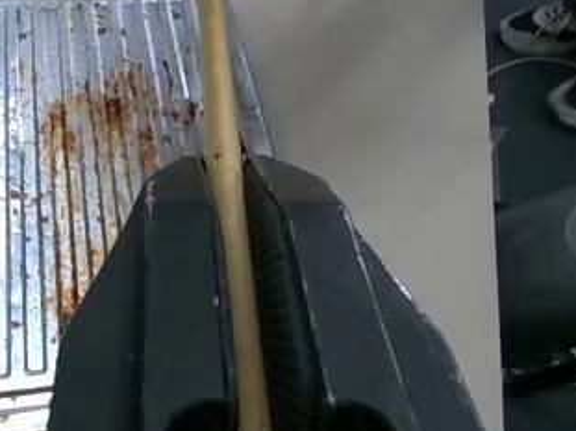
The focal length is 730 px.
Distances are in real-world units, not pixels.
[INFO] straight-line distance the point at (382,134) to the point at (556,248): 8.5 in
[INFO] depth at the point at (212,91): 4.2 in
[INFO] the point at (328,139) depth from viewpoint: 11.7 in
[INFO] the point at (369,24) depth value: 13.3 in
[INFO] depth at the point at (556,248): 18.6 in
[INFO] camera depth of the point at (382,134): 11.9 in
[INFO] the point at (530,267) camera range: 18.9 in
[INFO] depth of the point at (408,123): 12.1 in
